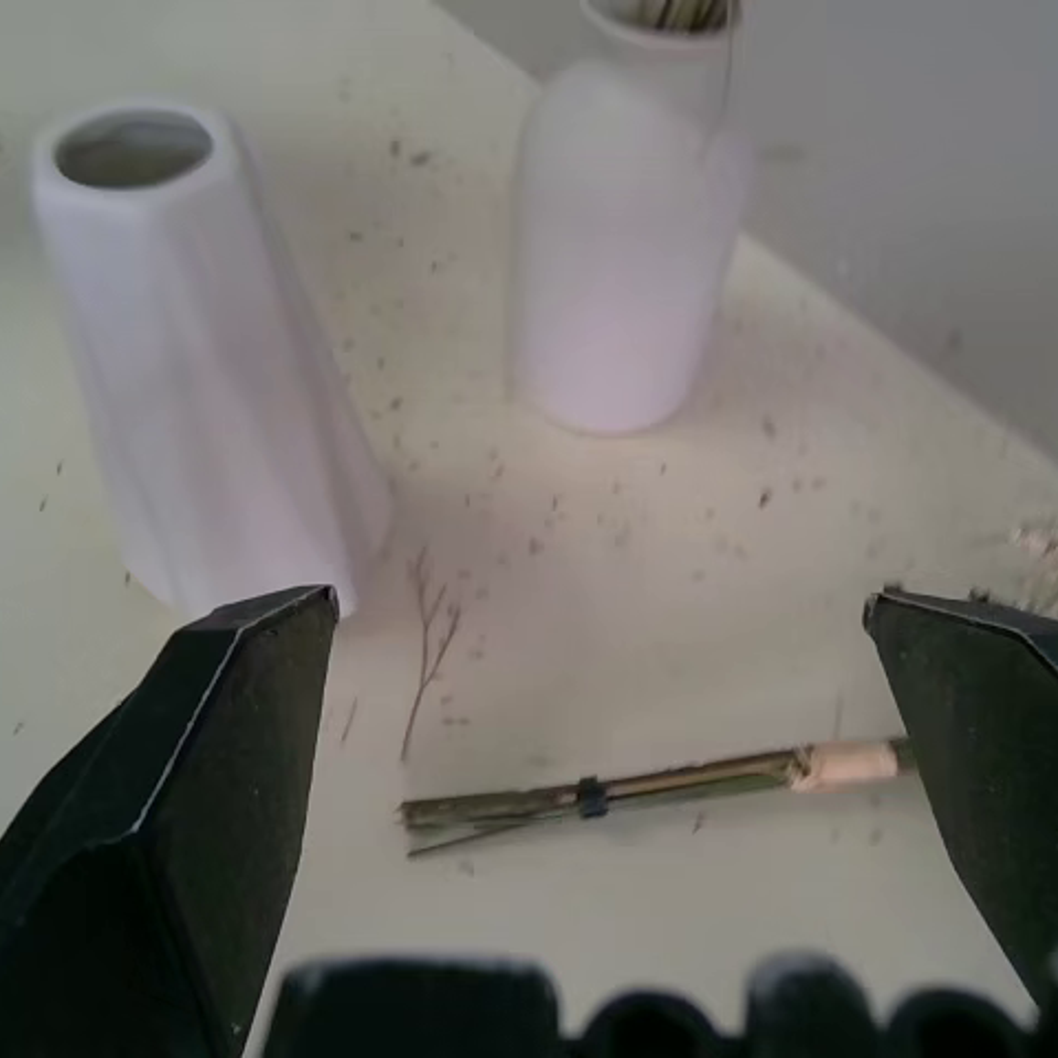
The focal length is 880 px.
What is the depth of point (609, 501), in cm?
31.1
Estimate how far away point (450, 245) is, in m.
0.388
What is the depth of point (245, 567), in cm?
23.4
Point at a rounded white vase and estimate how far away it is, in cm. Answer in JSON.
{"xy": [635, 166], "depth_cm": 24.4}
